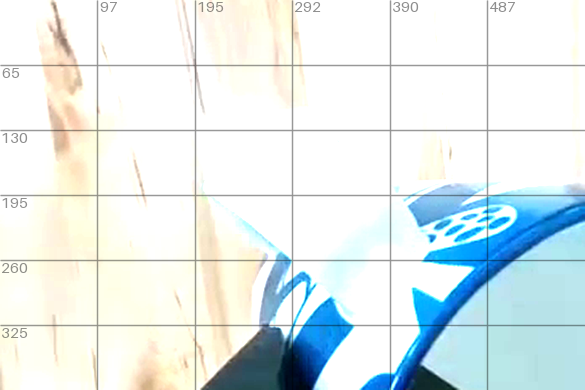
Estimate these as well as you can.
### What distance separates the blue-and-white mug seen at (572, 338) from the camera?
12.2 centimeters, roughly.

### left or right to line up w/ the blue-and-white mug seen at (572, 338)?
Right, as far as I can tell.

